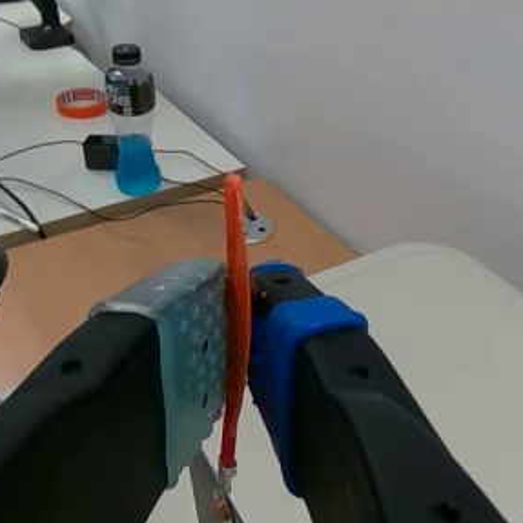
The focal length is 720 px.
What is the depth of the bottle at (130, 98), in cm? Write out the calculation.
Physical span ~ 22.5 cm
Edges: (125, 44), (141, 194)
Span in pixels = sqrt((141 - 125)**2 + (194 - 44)**2) = 151 px
Distance from the camera = focal length * physical span / span in pixels = 720 * 22.5 / 151 = 107.3 cm
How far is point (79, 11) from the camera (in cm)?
158.1
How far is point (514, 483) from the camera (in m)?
0.476
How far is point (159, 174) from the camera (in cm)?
111.1
